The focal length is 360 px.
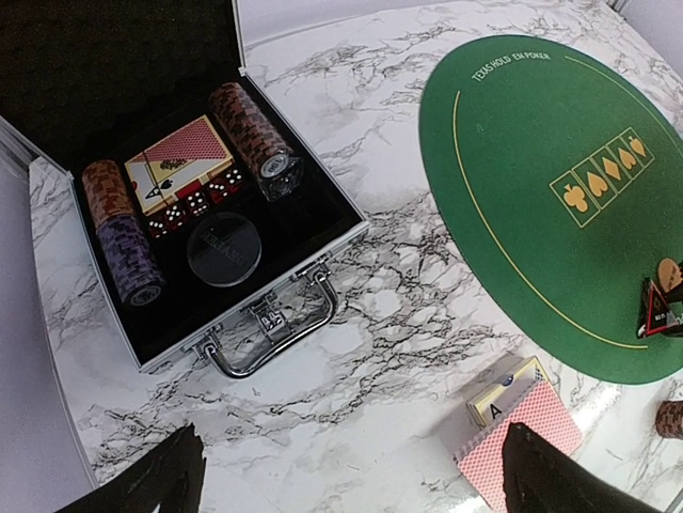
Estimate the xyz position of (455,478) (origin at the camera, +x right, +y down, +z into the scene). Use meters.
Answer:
(0.083, 0.166, 0.238)

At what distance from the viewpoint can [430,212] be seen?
308 millimetres

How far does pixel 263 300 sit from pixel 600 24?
2.550 ft

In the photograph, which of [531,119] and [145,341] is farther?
[531,119]

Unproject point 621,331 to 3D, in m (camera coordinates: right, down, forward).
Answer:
(0.268, 0.066, 0.279)

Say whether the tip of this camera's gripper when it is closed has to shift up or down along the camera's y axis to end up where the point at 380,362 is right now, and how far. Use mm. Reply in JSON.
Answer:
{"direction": "down", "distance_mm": 22}

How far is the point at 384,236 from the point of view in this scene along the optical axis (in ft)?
0.980

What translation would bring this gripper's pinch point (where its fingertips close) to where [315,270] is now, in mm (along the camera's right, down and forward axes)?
(-24, -48, 165)

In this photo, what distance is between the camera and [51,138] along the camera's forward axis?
0.221 metres

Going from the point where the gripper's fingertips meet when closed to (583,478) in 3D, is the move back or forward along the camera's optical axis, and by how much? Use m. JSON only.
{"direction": "back", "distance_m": 0.036}

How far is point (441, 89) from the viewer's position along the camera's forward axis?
1.177 feet

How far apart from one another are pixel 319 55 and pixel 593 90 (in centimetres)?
38.4

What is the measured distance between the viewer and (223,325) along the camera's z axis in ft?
0.802

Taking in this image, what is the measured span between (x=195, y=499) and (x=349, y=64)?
0.410 m

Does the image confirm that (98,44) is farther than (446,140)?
No

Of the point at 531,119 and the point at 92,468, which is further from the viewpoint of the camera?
the point at 531,119

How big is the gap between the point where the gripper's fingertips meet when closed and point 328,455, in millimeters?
173

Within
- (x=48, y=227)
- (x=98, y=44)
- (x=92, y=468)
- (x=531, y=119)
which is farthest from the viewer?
(x=531, y=119)

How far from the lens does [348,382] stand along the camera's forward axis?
260 millimetres

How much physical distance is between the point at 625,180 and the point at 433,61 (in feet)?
0.905

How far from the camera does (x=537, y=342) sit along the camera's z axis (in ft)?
0.897

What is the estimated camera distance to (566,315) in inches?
11.10

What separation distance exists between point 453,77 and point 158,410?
44.7cm

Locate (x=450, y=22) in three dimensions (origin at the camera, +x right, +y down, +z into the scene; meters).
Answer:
(0.143, -0.335, 0.411)

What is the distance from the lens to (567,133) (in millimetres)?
353

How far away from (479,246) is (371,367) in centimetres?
13.8

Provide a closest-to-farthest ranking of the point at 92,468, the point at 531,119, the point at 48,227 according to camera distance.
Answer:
the point at 92,468 → the point at 48,227 → the point at 531,119
